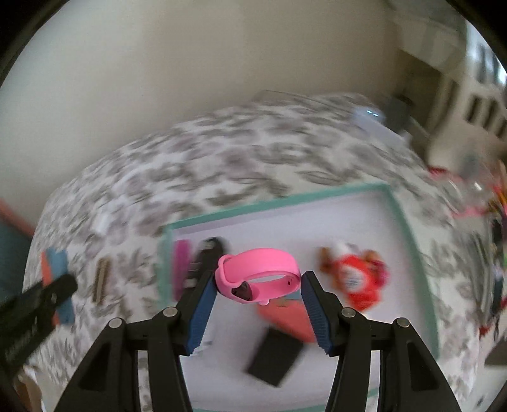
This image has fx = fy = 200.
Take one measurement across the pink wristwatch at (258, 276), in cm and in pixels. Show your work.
True size ~ 5.0 cm
Opposite edges: (216, 285), (299, 269)
Size in the image = sqrt((299 - 216)**2 + (285 - 269)**2) = 85 px
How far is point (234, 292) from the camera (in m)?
0.11
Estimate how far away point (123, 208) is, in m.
0.31
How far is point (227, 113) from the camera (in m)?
0.40
